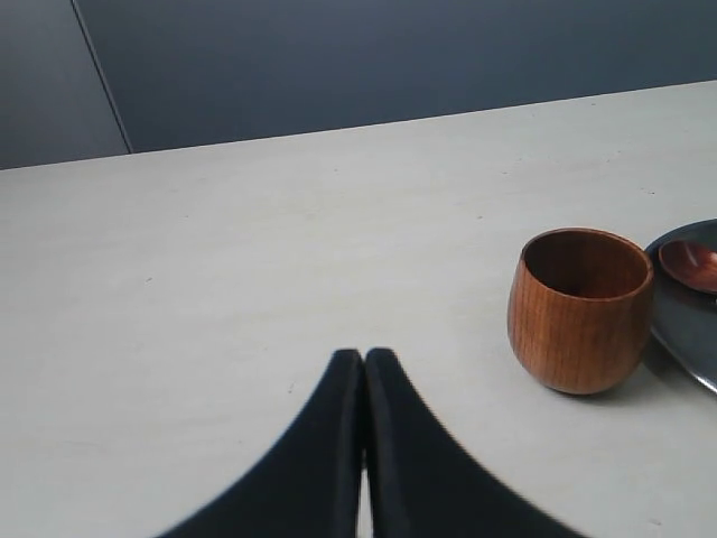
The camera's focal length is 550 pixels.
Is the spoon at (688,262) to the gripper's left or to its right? right
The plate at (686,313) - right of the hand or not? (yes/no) yes
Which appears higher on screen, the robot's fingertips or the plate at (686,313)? the plate at (686,313)
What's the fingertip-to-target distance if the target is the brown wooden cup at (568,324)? 20.3 cm
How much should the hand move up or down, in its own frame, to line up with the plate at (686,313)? down by 9.8 cm
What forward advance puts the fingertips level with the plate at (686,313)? 22.4 cm
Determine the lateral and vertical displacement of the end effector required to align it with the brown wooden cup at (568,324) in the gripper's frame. right by 10.9 cm, then down by 6.9 cm
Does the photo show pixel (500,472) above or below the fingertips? below
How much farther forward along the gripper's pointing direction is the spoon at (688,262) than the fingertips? 26.6 cm
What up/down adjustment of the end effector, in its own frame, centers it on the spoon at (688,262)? down by 8.0 cm
